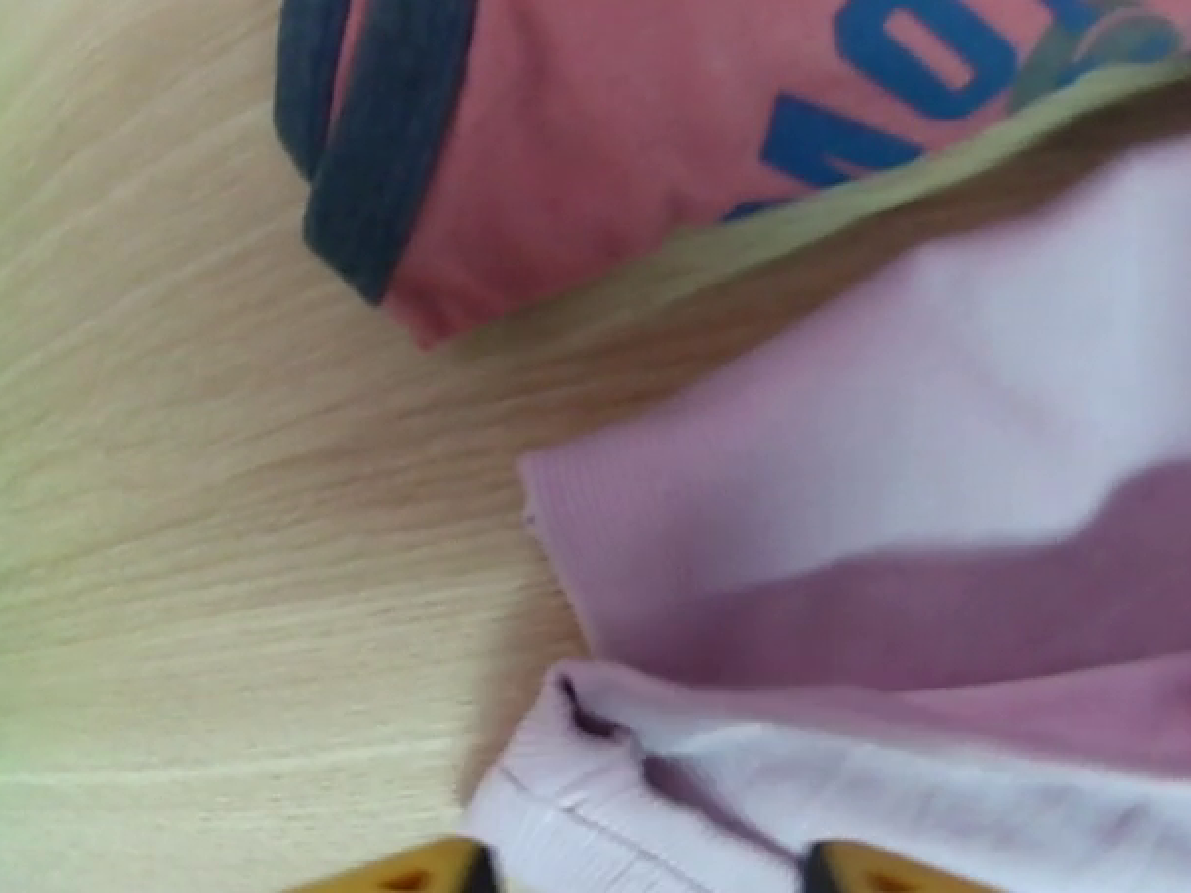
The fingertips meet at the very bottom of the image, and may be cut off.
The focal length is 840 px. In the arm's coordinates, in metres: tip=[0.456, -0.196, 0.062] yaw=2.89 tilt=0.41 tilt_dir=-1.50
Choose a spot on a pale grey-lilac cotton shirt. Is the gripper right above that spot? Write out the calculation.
Pale grey-lilac cotton shirt: at (1026, 443)
Where the gripper would land: (683, 754)
Offset right in the image ≈ 0.052 m
Offset up in the image ≈ 0.050 m
Image right, in the arm's axes = (cos(yaw), sin(yaw)) = (cos(2.89), sin(2.89)) = (-0.969, 0.249)
Image up, in the arm's axes = (-sin(yaw), cos(yaw)) = (-0.249, -0.969)
Move = offset right · image right + offset up · image up = 0.052 · (-0.969, 0.249) + 0.050 · (-0.249, -0.969) = (-0.063, -0.036) m
Target = tip + move = (0.456, -0.196) + (-0.063, -0.036) = (0.393, -0.232) m
Length of the move = √((-0.063)² + (-0.036)²) = 0.073 m
Lined up (within 0.02 m)? 0.073 ≥ 0.02, so no
